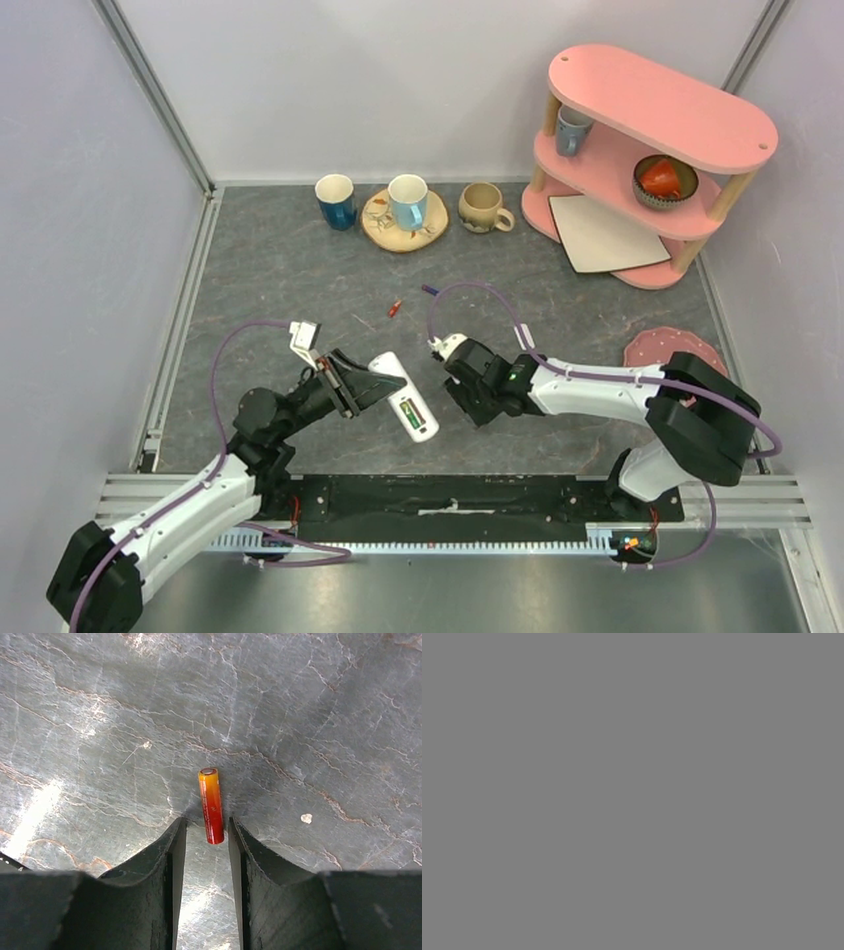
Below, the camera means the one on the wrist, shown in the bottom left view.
The lateral move that lines the hand up with the red-orange battery at (211, 806) is 0.3 cm right.
